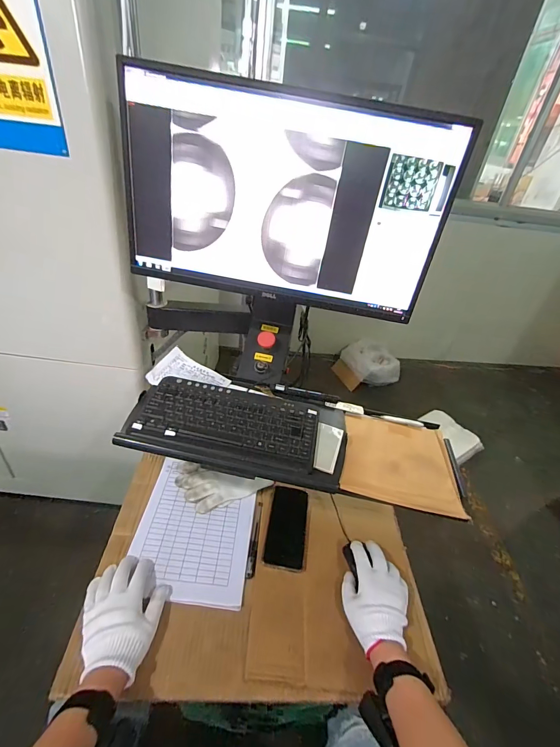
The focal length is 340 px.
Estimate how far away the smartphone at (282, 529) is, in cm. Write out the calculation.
Opposite edges: (294, 488), (281, 568)
True span across the line of sight ≈ 15.9 cm
Span in pixels = √((294 - 281)² + (568 - 488)²) = 81 px
Depth = focal length · true span / span in pixels = 340 · 15.9 / 81 = 66.7 cm
